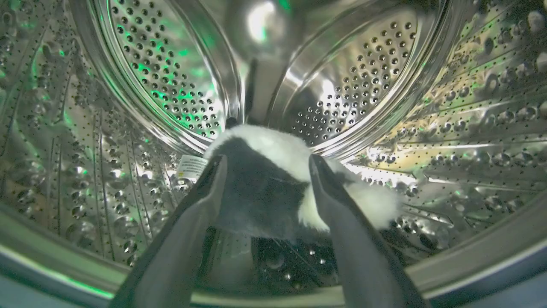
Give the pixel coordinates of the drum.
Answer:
(375, 81)

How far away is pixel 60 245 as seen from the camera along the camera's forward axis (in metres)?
0.121

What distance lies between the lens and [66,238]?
124mm

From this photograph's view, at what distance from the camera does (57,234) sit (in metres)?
0.123

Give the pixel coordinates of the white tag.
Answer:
(190, 168)

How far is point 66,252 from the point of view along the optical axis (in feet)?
0.402

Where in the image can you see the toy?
(277,188)
